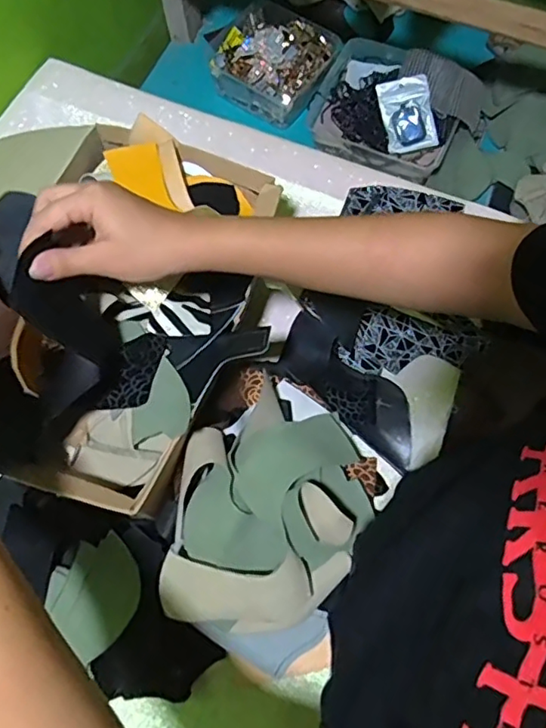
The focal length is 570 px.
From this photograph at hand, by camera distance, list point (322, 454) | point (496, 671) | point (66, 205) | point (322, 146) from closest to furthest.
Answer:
point (496, 671)
point (66, 205)
point (322, 454)
point (322, 146)

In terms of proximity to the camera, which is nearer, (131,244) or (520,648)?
(520,648)

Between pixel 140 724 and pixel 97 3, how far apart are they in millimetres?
803

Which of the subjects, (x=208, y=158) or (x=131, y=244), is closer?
(x=131, y=244)

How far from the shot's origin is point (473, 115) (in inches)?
30.83

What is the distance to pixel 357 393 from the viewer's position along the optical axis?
1.868 ft

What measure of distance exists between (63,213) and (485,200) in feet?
2.053

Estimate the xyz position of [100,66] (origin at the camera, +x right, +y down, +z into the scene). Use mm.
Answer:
(-242, -419, 762)

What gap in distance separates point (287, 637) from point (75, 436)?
0.243 metres

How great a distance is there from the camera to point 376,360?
1.912 ft

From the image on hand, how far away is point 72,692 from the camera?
0.289 metres

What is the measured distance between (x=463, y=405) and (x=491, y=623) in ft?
3.832

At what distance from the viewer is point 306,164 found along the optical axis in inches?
25.22

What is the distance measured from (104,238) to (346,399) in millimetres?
295

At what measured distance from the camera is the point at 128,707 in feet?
1.662

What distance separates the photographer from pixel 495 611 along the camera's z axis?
0.225m

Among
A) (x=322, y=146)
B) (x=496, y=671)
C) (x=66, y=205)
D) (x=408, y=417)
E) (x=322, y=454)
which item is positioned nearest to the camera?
(x=496, y=671)

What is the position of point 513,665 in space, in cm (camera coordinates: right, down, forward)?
(8.4, 10.4, 20.9)

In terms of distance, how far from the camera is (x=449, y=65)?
2.434ft

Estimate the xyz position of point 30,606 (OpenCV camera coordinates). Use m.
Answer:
(-0.121, 0.119, 0.311)

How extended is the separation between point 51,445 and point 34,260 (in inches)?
7.52

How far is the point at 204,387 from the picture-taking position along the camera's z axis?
0.467 m

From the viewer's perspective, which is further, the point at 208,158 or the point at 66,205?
the point at 208,158
